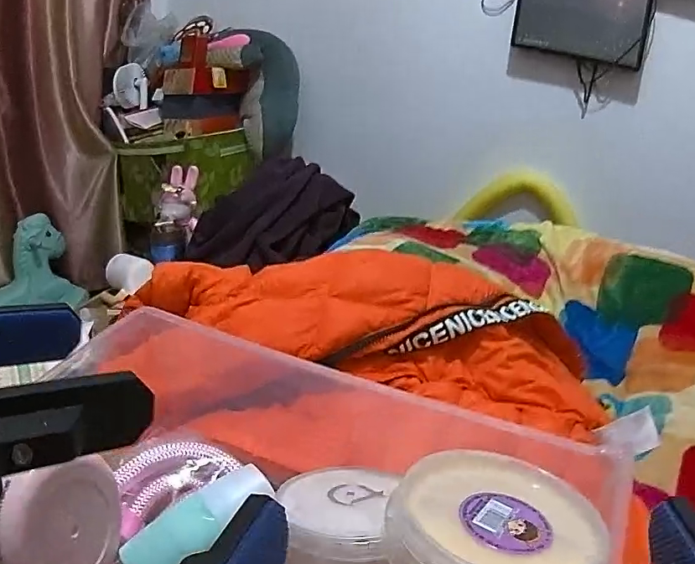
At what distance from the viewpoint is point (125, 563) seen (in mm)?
168

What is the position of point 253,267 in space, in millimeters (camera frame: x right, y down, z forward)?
(-175, -29, 954)

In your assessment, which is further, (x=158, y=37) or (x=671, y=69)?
(x=158, y=37)

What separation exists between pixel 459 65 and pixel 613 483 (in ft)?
5.41

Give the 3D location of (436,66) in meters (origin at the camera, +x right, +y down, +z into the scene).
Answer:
(0.261, -0.729, 1.620)

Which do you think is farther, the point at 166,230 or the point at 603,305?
the point at 166,230

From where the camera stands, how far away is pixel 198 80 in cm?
162.9

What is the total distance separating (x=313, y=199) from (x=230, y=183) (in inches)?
30.35

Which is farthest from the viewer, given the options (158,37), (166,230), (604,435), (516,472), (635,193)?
(158,37)

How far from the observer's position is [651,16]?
1194mm

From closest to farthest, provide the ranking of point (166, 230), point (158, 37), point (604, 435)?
1. point (604, 435)
2. point (166, 230)
3. point (158, 37)

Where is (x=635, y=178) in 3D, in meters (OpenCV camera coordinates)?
(0.879, -0.361, 1.436)

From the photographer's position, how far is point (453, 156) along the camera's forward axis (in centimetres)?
170.4

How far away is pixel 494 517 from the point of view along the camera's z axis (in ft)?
0.43

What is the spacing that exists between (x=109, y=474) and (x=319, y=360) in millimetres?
185

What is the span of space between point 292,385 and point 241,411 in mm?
43

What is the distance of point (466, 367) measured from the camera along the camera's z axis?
0.36m

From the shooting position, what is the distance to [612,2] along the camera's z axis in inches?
48.05

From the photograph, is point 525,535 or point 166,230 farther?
point 166,230

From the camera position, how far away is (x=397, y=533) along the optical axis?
0.415 ft

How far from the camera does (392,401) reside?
20.8 cm

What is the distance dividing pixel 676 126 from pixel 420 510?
5.328 ft

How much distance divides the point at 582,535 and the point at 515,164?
163.3 centimetres
